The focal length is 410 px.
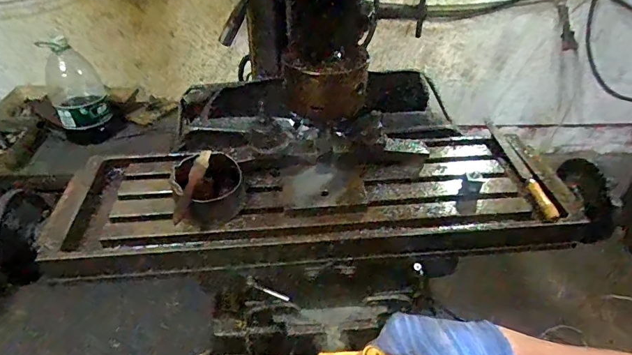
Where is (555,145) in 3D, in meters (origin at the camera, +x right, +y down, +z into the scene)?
(1.332, -0.178, 2.295)

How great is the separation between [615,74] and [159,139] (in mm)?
2069

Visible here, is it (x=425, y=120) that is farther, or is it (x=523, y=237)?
(x=425, y=120)

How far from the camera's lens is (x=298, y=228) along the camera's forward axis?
61.0 centimetres

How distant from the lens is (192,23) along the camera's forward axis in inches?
64.99

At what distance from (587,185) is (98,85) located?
1.536m

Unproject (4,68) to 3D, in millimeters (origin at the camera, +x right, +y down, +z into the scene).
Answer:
(-1317, -463, 1712)

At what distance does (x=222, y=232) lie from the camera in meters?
0.600

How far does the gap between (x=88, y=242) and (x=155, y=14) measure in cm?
130.8

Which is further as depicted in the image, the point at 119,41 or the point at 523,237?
the point at 119,41

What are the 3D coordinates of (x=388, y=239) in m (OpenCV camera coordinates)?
(0.108, 0.092, 0.612)

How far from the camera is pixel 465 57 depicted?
1869mm

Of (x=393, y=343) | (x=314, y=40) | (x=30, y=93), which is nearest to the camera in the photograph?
(x=393, y=343)

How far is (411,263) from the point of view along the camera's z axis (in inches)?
25.62

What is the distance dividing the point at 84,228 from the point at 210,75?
51.16 inches

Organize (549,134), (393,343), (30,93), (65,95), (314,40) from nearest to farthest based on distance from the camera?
1. (393,343)
2. (314,40)
3. (65,95)
4. (30,93)
5. (549,134)

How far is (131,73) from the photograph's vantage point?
5.838 ft

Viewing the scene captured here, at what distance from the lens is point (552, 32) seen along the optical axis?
1656mm

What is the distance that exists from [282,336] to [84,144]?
1.217 metres

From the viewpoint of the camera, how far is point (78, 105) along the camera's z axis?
142.3 cm

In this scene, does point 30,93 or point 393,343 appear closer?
point 393,343

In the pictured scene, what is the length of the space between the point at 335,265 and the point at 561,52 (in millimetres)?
1584

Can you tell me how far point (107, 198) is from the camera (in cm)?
67.0
